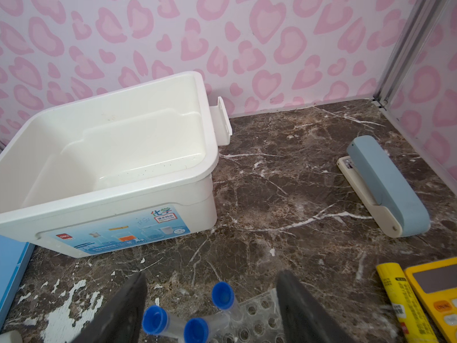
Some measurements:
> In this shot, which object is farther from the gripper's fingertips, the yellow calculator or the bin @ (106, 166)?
the bin
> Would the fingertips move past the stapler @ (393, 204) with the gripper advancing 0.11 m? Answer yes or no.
no
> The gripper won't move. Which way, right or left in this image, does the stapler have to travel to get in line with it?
left
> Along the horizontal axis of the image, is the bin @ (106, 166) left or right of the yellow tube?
left
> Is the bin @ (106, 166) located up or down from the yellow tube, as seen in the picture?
up
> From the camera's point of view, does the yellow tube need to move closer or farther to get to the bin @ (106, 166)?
farther
